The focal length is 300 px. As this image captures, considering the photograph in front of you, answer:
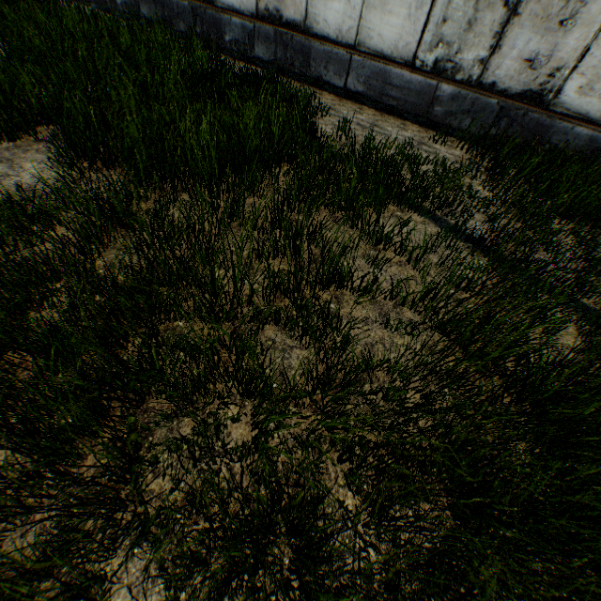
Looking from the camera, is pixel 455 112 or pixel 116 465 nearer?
pixel 116 465

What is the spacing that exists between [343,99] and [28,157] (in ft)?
19.4

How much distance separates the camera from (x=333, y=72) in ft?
21.1

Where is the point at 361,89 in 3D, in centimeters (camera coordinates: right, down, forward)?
(128, -447, 638)

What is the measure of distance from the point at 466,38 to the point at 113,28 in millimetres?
7455

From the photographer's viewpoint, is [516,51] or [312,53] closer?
[516,51]

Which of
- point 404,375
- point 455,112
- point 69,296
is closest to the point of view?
point 404,375

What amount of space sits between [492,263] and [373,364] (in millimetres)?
1918

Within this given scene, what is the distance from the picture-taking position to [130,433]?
1803 mm

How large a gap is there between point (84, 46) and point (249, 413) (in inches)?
276

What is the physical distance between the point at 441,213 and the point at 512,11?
3501 mm

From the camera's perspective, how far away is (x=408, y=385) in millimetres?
2299

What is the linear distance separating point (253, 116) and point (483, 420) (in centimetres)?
410

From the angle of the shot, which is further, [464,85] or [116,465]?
[464,85]

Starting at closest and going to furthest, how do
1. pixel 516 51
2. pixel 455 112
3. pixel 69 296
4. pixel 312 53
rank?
pixel 69 296, pixel 516 51, pixel 455 112, pixel 312 53

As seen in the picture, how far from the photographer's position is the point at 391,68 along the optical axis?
5.87 m

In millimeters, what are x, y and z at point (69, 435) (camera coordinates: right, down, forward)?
(-1445, 841, 1876)

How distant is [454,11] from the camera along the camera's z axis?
4977 millimetres

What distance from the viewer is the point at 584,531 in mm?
1705

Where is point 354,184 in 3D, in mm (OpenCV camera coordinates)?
(644, -1384, 3586)

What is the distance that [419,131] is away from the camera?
6070 mm

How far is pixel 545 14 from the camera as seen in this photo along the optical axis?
4.51m

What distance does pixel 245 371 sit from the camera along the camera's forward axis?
2.07 metres
